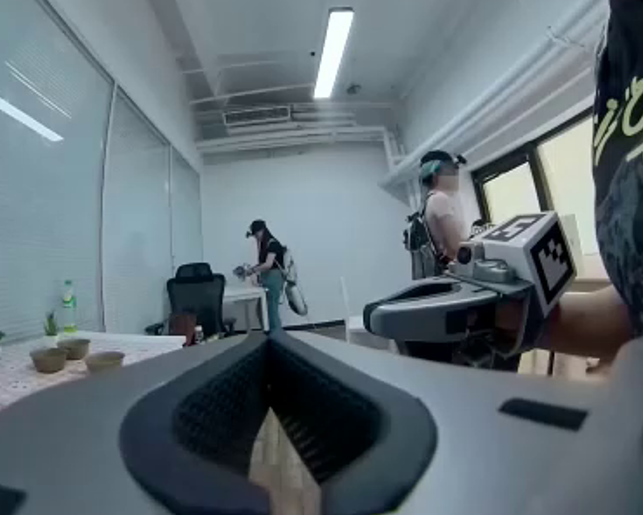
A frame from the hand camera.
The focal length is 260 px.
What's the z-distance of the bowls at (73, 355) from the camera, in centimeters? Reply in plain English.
The estimated depth of the bowls at (73, 355) from the camera is 60.7 cm.
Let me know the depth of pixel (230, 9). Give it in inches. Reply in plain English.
The camera is separated from pixel (230, 9) by 67.2 in.
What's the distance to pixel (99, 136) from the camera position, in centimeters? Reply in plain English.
Pixel (99, 136) appears at a camera distance of 112.8 cm.
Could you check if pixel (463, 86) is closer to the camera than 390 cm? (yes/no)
Yes
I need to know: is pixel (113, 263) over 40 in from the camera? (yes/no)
Yes
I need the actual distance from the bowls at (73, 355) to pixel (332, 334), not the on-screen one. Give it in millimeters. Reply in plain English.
The actual distance between the bowls at (73, 355) and pixel (332, 334) is close to 3197 mm.
